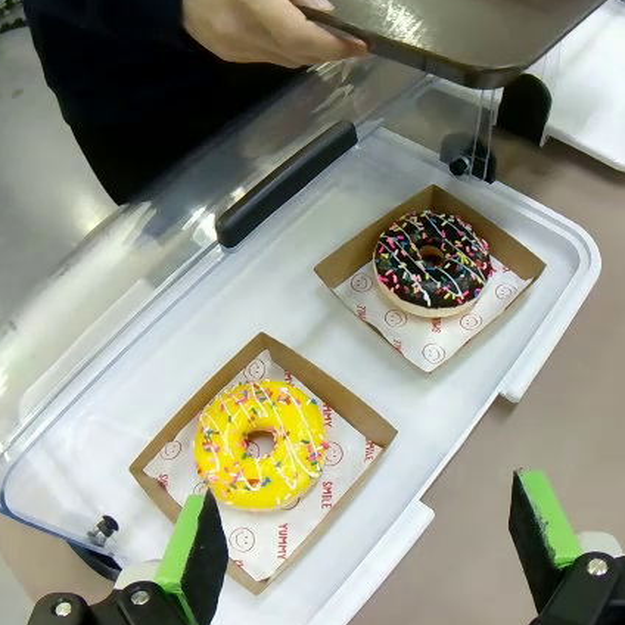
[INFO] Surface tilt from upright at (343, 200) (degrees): 89
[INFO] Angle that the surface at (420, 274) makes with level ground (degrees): 4
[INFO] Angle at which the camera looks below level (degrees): 57
